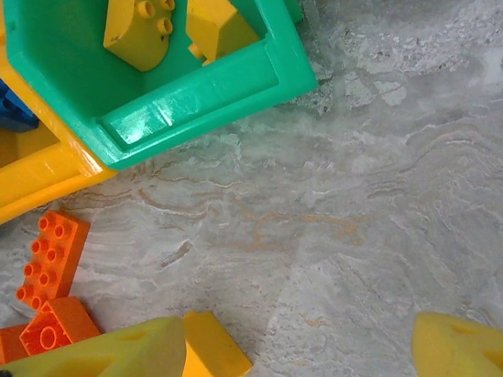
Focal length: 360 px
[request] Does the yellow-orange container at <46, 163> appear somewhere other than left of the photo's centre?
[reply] No
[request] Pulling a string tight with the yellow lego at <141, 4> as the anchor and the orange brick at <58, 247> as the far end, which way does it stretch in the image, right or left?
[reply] Left
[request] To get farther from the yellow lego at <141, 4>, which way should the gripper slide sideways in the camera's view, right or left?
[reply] Right
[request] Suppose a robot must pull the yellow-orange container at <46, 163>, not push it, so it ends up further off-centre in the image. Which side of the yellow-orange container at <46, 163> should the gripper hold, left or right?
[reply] Left
